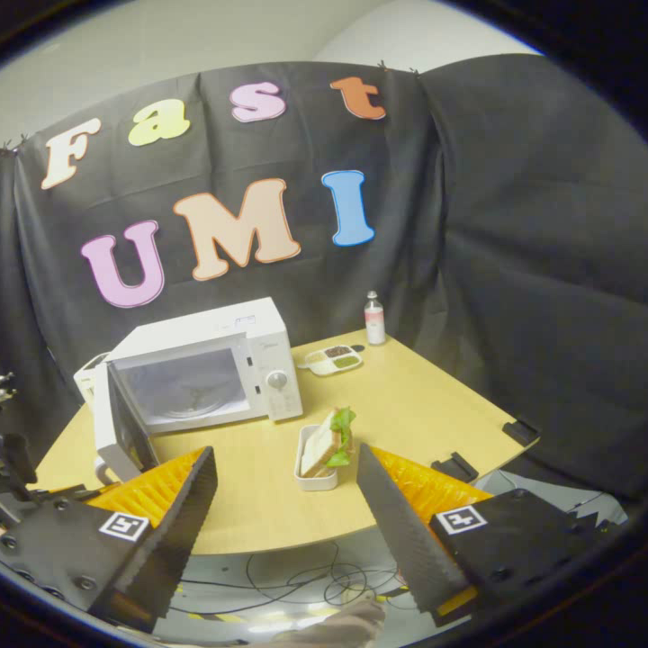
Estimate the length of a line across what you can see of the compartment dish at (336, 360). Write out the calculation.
True size ~ 17.4 cm
Edge pixels: (305, 367), (359, 353)
Apparent size = sqrt((359 - 305)**2 + (367 - 353)**2) = 56 px
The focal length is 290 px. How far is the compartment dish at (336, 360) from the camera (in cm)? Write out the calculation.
Distance = focal length * true size / apparent size = 290 * 17.4 / 56 = 90.1 cm
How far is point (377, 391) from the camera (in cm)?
67.5
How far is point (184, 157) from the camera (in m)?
0.723
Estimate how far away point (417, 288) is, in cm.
103.5
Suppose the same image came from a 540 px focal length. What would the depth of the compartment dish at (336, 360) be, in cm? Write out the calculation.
Distance = focal length * true size / apparent size = 540 * 17.4 / 56 = 167.8 cm
